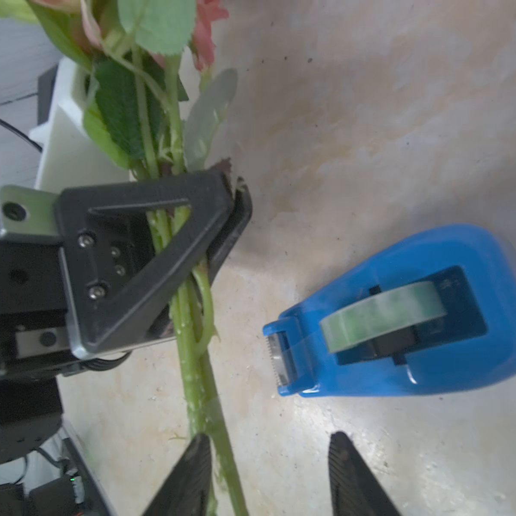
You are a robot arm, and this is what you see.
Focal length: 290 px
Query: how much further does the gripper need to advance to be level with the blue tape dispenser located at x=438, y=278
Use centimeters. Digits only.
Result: 2.8
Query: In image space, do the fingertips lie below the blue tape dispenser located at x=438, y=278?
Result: yes
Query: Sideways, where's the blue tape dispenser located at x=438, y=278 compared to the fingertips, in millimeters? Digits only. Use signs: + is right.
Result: +58
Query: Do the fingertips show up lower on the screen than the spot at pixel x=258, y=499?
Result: no
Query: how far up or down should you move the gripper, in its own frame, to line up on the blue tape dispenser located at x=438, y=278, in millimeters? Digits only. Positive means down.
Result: -39
